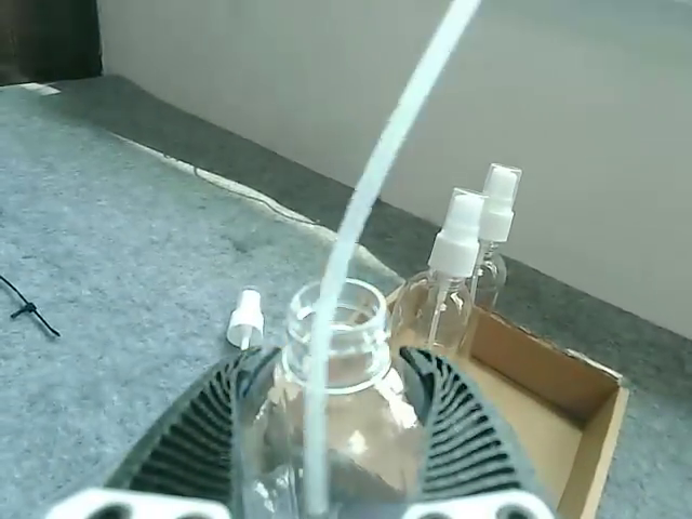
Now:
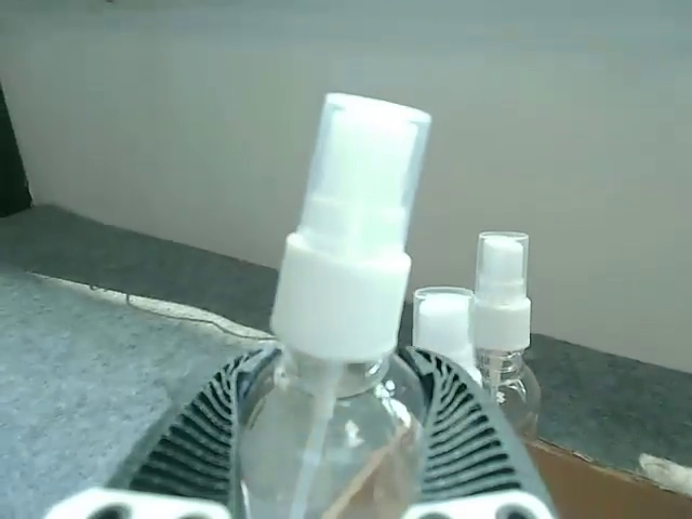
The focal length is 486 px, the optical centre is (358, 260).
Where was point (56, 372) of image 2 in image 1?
[146, 214]
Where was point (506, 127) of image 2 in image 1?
[532, 89]
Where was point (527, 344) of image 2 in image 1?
[504, 240]
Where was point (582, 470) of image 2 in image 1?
[521, 337]
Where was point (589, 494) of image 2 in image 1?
[522, 354]
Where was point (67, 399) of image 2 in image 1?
[157, 234]
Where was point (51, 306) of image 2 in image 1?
[134, 164]
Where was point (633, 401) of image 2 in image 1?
[573, 317]
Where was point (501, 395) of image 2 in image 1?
[480, 271]
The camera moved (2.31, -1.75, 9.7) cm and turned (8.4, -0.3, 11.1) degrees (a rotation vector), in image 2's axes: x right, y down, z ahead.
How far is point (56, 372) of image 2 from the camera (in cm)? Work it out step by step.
Match in image 1: (146, 214)
Lens distortion: small
With the camera's turn undone = (146, 214) rotated by (-8.4, 0.3, -11.1) degrees = (150, 326)
Parallax in x = 150 - 56 = 94 px
Pixels from centre = 150 - 358 = -208 px
Depth = (focal length × move right - pixels from centre × move ahead) / parallax = (486 × 2.31 - (-208) × 9.7) / 94 = (1122.66 - (-2017.6)) / 94 = 3140.26 / 94 = 33.4 cm
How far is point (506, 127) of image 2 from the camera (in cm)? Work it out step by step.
Match in image 1: (532, 89)
Lens distortion: small
With the camera's turn undone = (532, 89) rotated by (-8.4, 0.3, -11.1) degrees = (499, 136)
Parallax in y = 136 - 127 = 9 px, too small to triangulate
Estimated depth ≈ 33.0 cm
